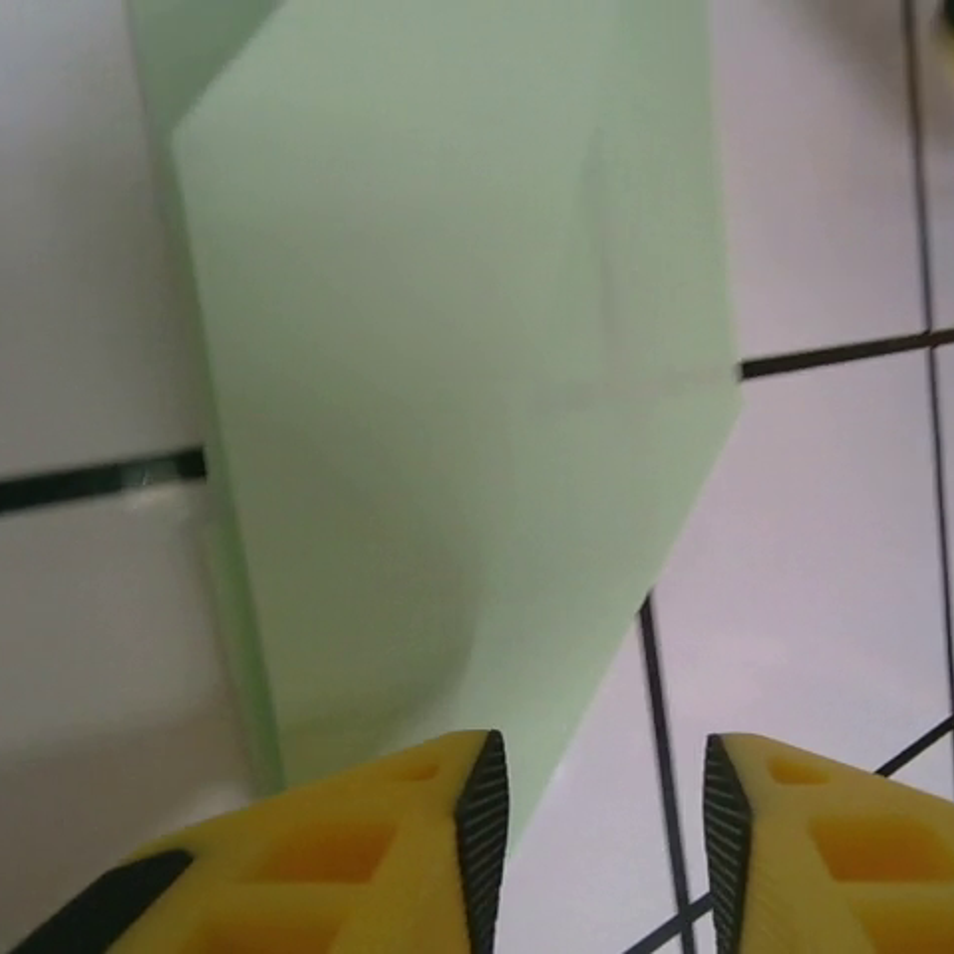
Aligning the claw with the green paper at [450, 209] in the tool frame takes 0.023 m to the left and 0.057 m up.
